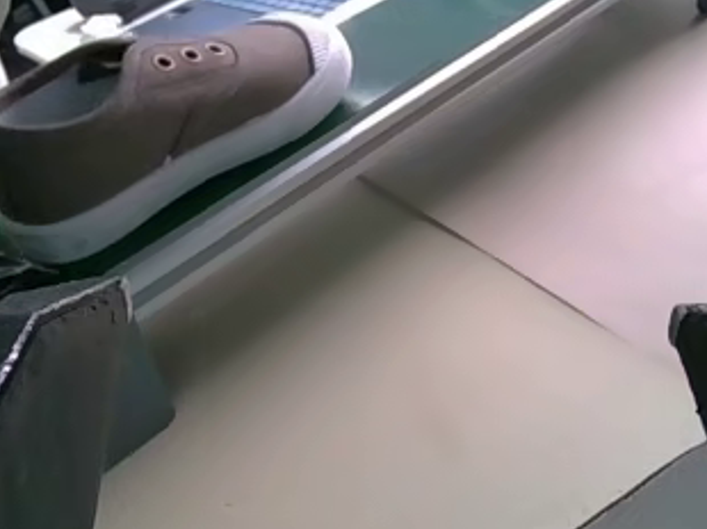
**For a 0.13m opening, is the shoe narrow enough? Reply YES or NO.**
YES

